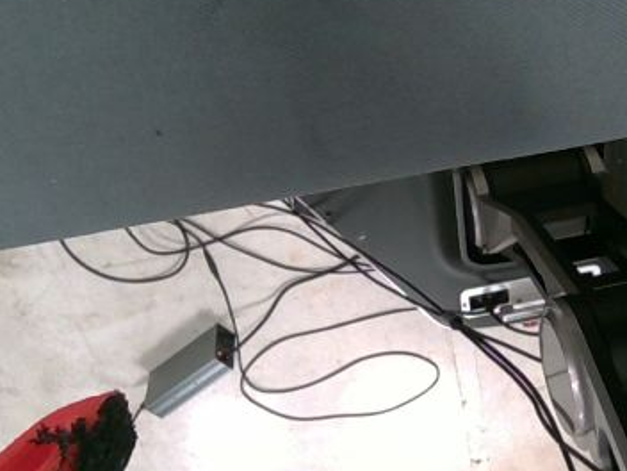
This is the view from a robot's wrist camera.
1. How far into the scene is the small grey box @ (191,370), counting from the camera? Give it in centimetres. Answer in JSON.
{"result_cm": 133}
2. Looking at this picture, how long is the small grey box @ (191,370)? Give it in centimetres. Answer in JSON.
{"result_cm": 23}
